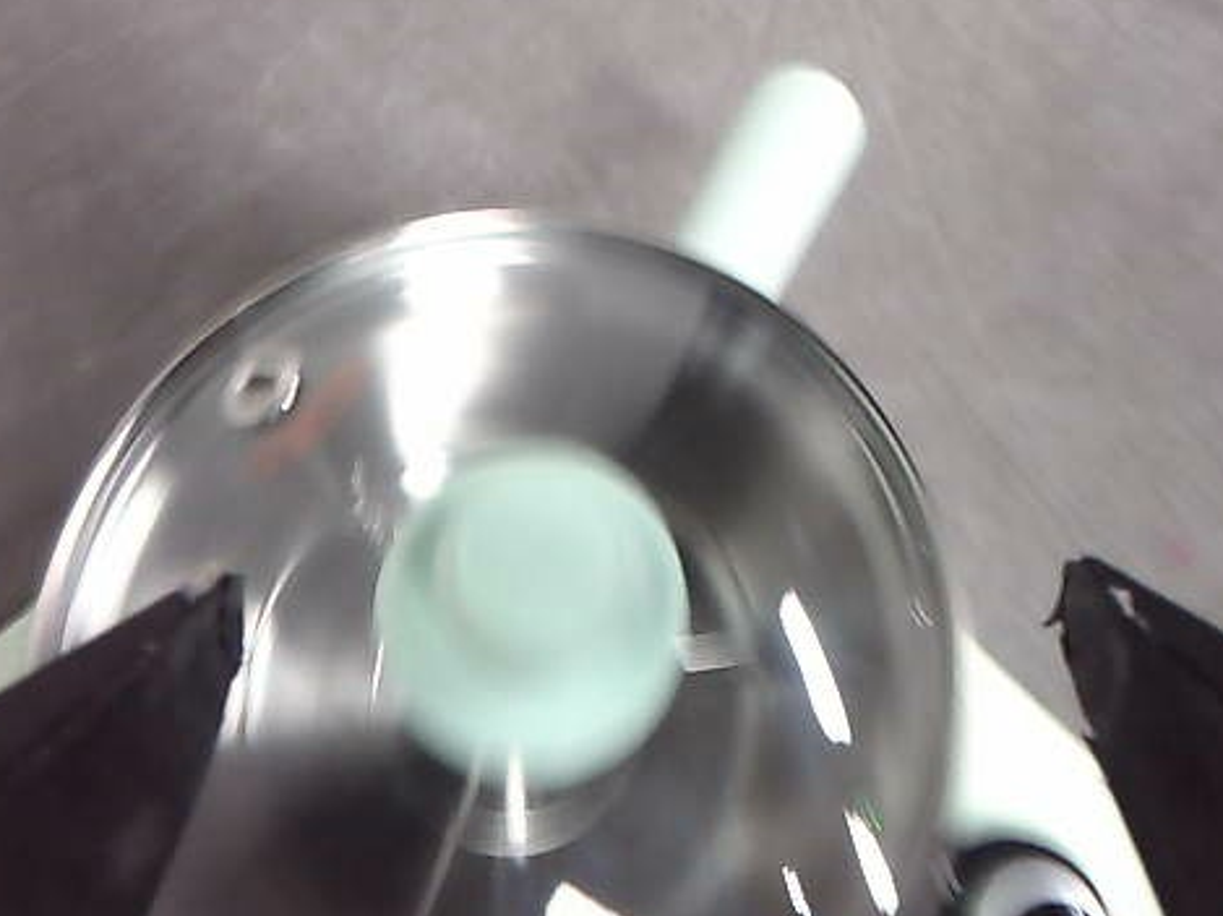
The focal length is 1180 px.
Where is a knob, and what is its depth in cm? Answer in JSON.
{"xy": [533, 609], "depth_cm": 16.8}
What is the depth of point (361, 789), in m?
0.233
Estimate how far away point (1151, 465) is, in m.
0.402
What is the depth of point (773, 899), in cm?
22.2
